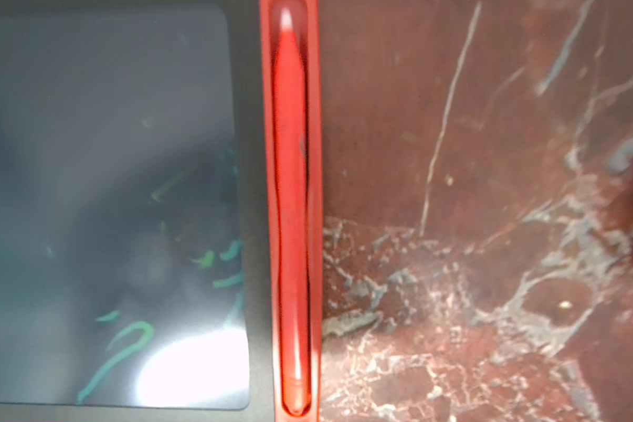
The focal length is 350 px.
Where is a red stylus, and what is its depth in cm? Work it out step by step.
Position in the image: (289, 74)
Edges: (288, 9), (295, 415)
Size in the image = sqrt((295 - 288)^2 + (415 - 9)^2) = 406 px
Physical size ≈ 11.9 cm
Distance from the camera = focal length * physical size / size in the image = 350 * 11.9 / 406 = 10.3 cm
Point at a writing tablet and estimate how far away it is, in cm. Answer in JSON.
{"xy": [38, 214], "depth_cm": 11.5}
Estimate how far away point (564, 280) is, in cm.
11.2
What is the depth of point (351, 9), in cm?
9.7
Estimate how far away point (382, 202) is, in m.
0.11
